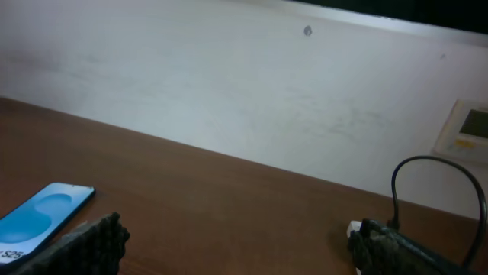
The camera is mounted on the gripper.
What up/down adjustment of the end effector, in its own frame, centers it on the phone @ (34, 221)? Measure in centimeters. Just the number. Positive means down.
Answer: 16.9
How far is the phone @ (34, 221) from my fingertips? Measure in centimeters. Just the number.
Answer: 37.2
